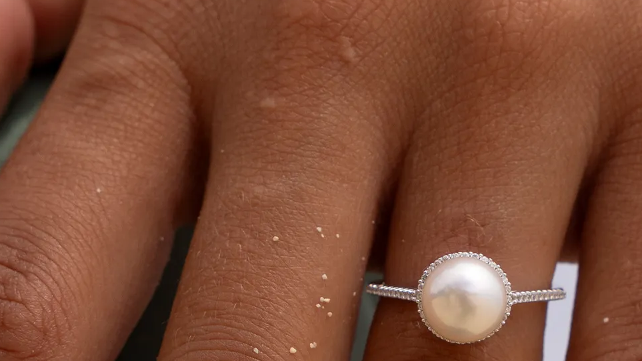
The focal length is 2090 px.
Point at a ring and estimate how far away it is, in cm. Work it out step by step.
Position in the image: (464, 296)
Endpoints: (367, 292), (563, 297)
Size in the image = sqrt((563 - 367)**2 + (297 - 292)**2) = 196 px
Actual size ~ 2.0 cm
Depth = focal length * actual size / size in the image = 2090 * 2.0 / 196 = 21.3 cm
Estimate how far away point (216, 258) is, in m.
0.21
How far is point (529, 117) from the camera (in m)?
0.22
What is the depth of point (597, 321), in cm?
22.3
